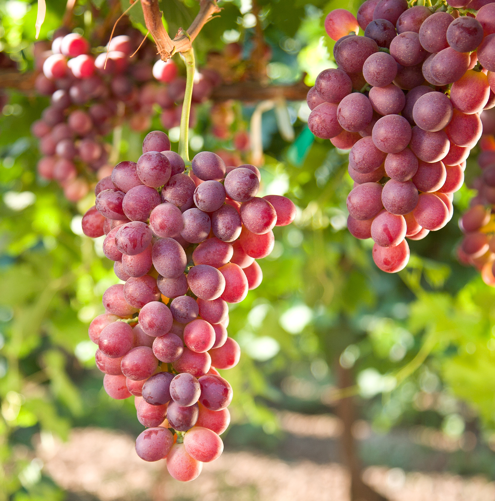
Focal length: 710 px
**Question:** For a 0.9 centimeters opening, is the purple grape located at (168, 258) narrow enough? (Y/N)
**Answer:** N

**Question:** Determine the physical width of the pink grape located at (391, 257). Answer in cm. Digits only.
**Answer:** 2.3

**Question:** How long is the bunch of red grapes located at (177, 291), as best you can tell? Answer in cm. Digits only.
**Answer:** 20.3

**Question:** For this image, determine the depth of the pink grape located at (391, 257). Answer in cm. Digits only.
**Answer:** 44.9

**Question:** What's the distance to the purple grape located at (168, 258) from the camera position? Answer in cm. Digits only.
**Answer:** 41.6

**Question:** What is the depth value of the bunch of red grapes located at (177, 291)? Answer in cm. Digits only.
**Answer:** 42.8

